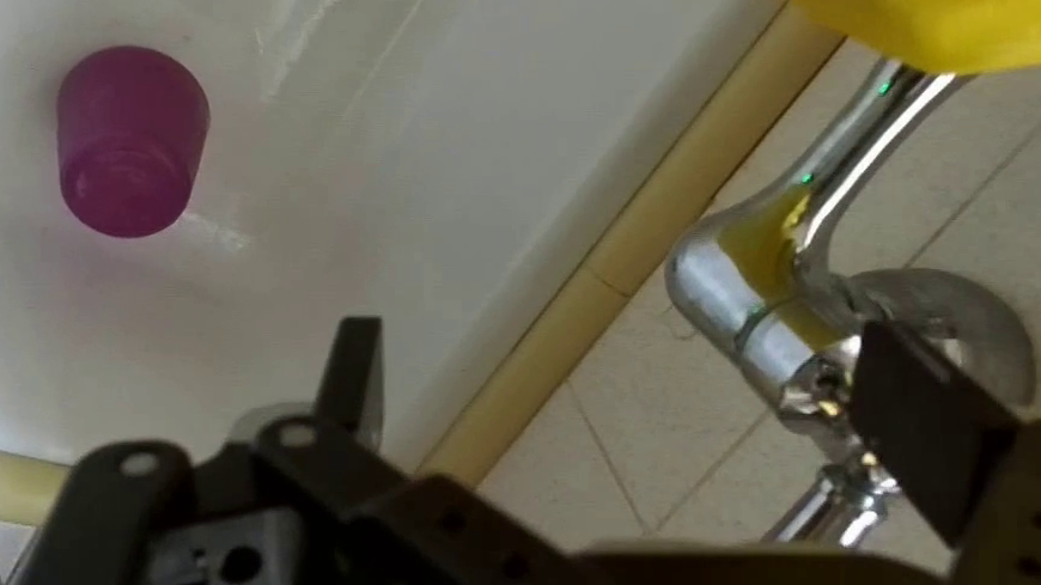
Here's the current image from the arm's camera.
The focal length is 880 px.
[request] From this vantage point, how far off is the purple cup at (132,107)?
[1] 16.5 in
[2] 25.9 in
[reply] [1] 16.5 in
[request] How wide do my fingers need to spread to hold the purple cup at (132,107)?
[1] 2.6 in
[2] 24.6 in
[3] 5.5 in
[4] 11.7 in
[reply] [1] 2.6 in
